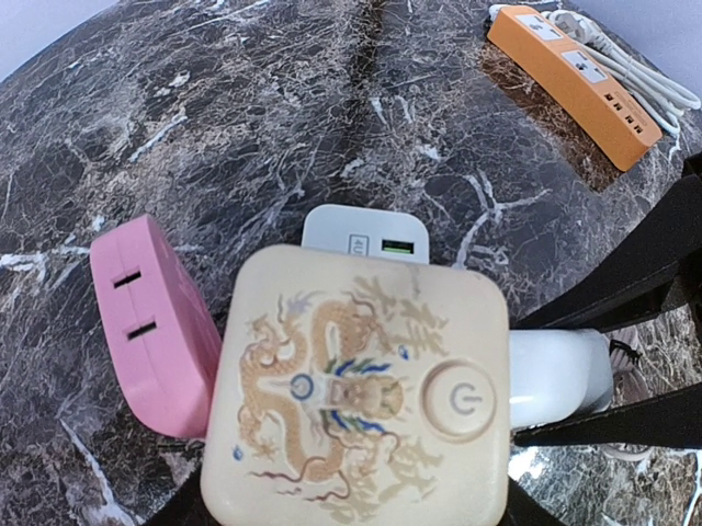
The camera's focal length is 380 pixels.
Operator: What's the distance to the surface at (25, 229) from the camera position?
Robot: About 6.3in.
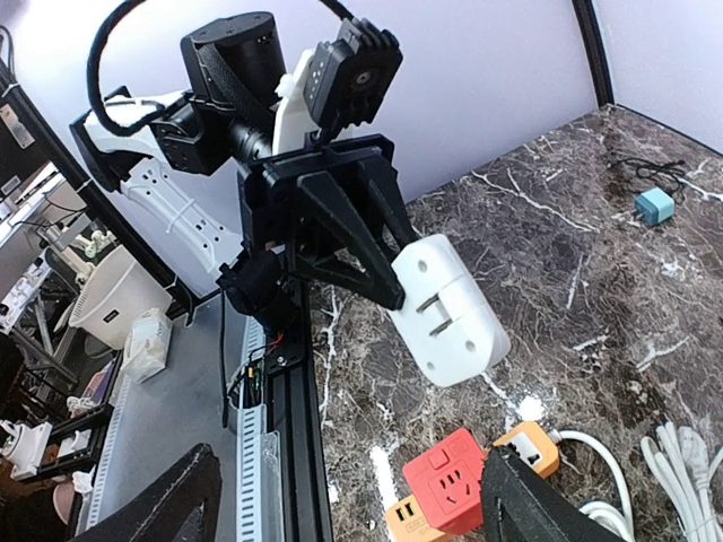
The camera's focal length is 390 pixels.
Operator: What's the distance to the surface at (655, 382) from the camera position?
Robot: About 10.9in.
